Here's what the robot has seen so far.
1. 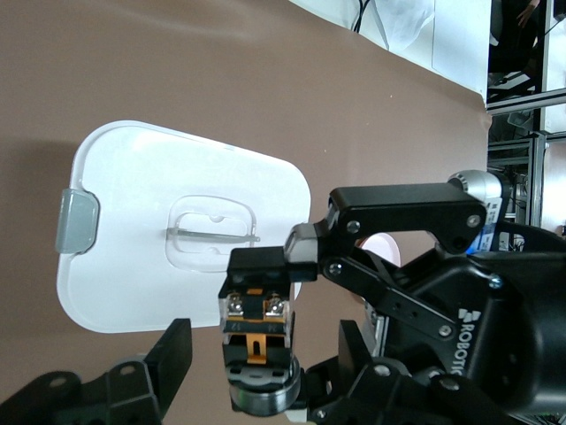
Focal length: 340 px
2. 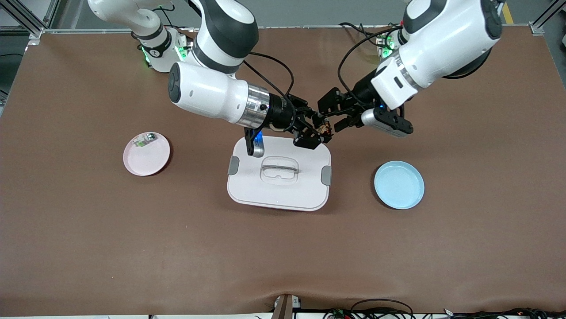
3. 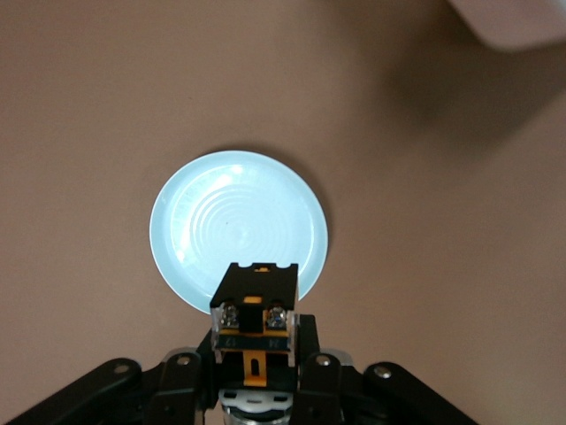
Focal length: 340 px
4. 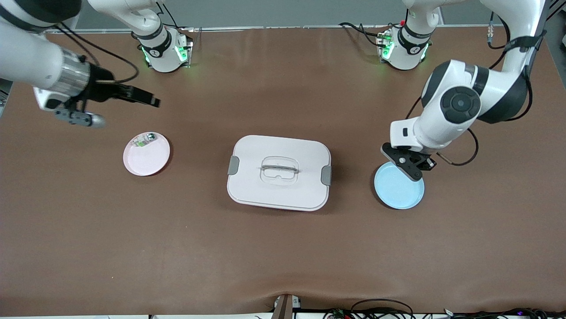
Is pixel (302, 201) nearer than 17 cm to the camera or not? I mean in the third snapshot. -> No.
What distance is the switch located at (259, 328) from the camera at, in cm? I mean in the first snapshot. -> 14.6 cm.
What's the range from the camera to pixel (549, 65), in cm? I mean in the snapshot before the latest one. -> 32.2 cm.
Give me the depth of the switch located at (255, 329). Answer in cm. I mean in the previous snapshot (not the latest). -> 11.3 cm.
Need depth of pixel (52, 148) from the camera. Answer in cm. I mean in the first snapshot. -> 45.7 cm.
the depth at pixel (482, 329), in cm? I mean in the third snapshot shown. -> 39.9 cm.
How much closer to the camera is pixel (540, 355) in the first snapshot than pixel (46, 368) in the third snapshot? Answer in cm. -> 27.9 cm.
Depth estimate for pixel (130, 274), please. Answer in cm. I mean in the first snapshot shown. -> 37.9 cm.
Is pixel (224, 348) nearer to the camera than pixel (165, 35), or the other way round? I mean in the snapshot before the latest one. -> Pixel (224, 348).
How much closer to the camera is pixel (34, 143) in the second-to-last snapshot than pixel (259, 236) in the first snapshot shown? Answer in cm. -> 12.9 cm.
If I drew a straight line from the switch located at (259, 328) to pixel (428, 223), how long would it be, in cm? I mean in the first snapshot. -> 8.9 cm.
